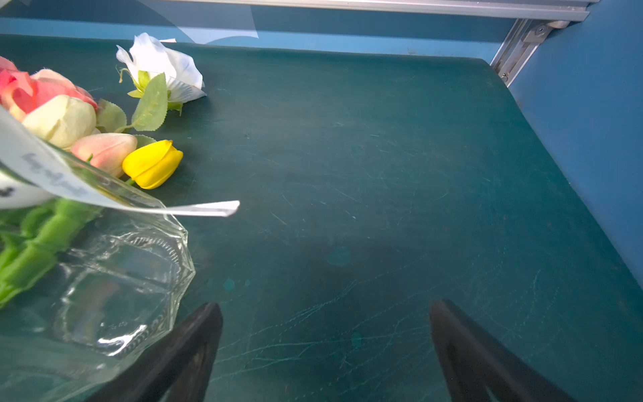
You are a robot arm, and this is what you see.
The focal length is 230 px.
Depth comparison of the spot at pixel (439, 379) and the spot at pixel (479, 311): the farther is the spot at pixel (479, 311).
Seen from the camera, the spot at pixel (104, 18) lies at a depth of 0.363 metres.
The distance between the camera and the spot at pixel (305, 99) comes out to 0.297 metres.
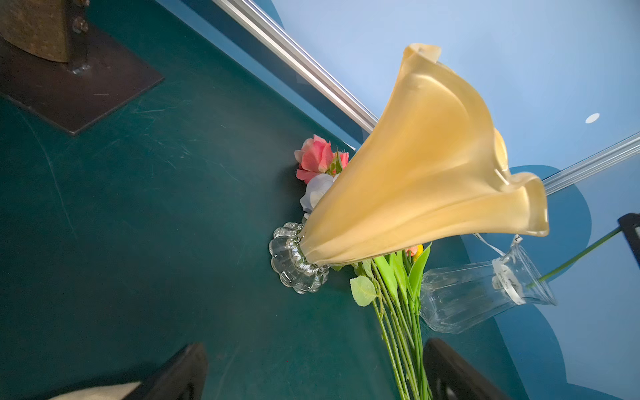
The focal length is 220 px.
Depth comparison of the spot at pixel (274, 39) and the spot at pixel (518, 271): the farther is the spot at pixel (274, 39).
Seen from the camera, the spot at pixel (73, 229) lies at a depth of 0.166 metres.
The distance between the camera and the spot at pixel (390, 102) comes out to 0.141 metres.
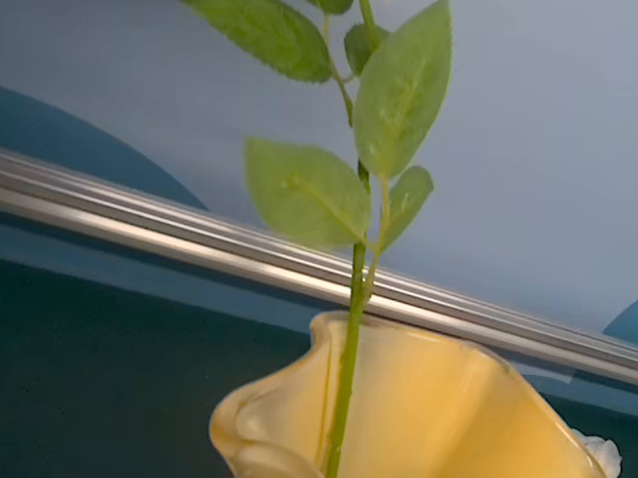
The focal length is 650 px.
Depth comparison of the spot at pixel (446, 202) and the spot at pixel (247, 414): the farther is the spot at pixel (446, 202).
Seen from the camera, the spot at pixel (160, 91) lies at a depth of 0.547 metres.
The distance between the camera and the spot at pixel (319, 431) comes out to 0.242 metres.
